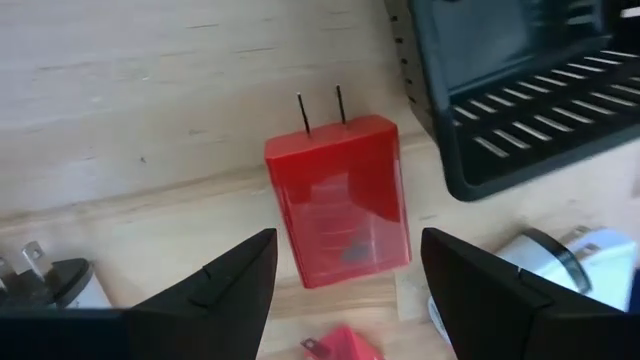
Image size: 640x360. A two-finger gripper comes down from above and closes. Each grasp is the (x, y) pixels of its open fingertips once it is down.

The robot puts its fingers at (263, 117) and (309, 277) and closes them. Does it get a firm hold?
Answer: Yes

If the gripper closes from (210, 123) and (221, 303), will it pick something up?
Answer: No

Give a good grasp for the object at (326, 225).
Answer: [[230, 194], [424, 238]]

